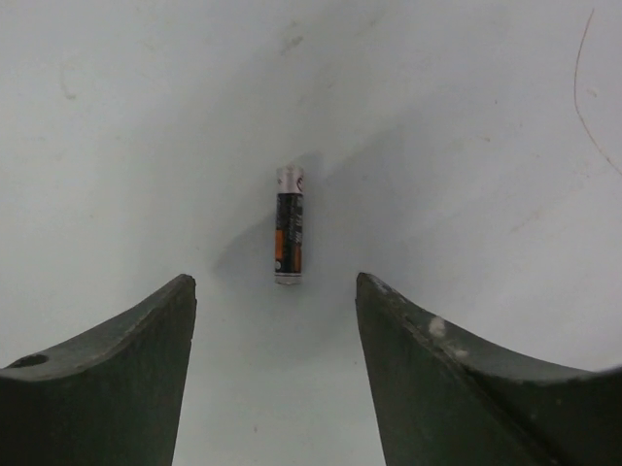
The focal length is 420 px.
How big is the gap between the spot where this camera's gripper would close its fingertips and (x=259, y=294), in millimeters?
12

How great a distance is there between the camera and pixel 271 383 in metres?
0.155

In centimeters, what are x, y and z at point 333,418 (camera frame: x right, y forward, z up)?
(0.8, 15.3, -6.8)

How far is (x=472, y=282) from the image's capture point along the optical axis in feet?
0.504

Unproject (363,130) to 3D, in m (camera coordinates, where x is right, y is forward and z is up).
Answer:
(0.019, 0.159, 0.038)

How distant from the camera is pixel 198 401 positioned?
0.511 feet

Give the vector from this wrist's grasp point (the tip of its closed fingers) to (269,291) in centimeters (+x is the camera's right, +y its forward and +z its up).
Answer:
(-0.3, 0.8, -0.4)

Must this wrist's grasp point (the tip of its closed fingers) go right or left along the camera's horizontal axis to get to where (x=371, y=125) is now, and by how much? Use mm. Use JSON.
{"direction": "right", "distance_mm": 35}

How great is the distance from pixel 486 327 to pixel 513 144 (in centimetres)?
6.6

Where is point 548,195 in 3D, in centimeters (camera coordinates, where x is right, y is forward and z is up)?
(8.3, 15.4, 1.3)

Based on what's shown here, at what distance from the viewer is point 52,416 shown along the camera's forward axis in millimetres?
51

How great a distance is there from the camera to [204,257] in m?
0.159

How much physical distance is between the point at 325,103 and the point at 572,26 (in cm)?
9.2

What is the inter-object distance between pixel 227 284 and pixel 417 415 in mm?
92

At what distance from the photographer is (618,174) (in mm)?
153

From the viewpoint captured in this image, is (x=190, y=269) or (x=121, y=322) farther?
(x=190, y=269)

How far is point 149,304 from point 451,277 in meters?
0.104

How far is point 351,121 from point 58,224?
4.90 inches

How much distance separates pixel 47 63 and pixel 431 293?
7.15 inches

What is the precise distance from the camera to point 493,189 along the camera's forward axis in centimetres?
15.5

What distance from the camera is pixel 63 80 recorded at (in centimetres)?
16.6

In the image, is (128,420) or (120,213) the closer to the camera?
(128,420)

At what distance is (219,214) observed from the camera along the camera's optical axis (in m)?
0.160

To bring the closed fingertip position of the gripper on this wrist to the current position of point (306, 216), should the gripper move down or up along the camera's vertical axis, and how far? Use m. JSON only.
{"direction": "up", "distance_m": 0.024}

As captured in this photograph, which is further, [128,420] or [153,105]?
[153,105]
